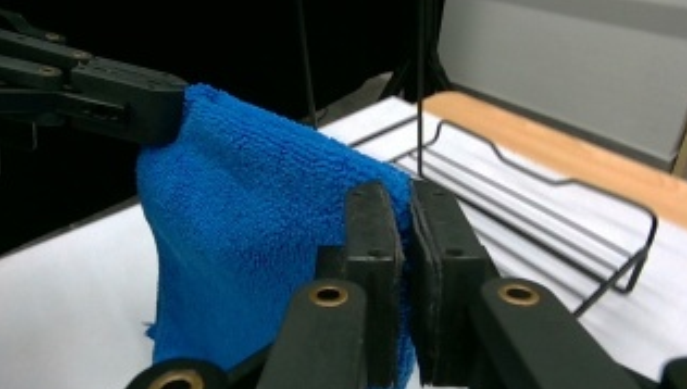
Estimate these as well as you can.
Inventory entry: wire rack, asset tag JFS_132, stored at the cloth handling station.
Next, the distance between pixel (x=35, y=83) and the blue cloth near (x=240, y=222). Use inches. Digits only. 3.5
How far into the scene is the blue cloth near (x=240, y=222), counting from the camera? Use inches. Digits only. 6.5
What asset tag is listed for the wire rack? The wire rack's asset tag is JFS_132.
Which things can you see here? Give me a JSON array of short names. ["cloth", "wire rack", "robot grippers", "table"]
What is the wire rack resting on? A white tabletop surface
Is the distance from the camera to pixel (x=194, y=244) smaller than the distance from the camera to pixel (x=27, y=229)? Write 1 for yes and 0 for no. 1
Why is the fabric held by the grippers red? The fabric isn't red; it is bright blue.
